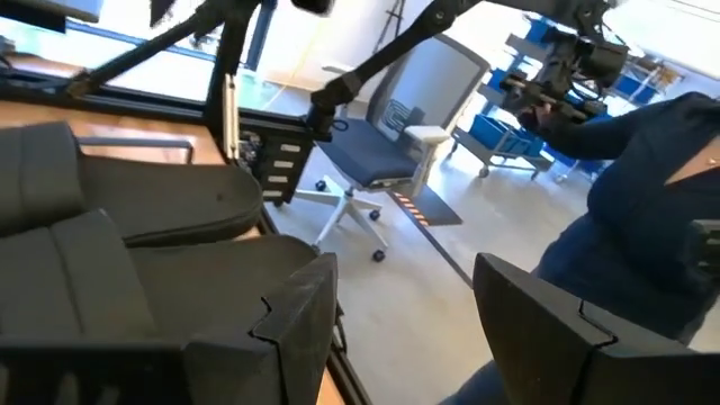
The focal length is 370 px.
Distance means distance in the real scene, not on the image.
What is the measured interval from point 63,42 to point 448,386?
174.1 centimetres

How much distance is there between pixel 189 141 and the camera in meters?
0.662

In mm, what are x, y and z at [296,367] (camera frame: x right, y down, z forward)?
(-12, 30, 67)

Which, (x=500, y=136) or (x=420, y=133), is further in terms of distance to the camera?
(x=500, y=136)

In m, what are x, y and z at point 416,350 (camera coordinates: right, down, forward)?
(0.249, 0.673, 1.692)

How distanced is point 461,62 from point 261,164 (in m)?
1.333

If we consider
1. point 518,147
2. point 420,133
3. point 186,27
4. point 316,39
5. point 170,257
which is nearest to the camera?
point 170,257

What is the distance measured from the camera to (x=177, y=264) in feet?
0.714

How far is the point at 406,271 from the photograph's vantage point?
214.7cm

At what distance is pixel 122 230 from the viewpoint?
221 millimetres

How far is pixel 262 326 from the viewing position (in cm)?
6.3

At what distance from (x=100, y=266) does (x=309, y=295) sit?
16.9 cm

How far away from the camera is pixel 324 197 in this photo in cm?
221.4

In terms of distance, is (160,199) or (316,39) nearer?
(160,199)

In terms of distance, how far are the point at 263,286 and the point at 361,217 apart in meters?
2.035

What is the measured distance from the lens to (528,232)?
133.58 inches

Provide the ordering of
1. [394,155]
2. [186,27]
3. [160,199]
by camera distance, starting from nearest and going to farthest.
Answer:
[160,199] < [186,27] < [394,155]

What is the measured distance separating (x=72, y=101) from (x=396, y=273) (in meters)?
1.745

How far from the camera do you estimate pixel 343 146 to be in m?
1.776

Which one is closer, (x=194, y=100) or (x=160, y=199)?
(x=160, y=199)

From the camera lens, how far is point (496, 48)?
143.07 inches

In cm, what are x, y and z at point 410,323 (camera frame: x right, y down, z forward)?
(23.3, 58.6, 181.5)

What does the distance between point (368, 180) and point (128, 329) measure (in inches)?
60.64
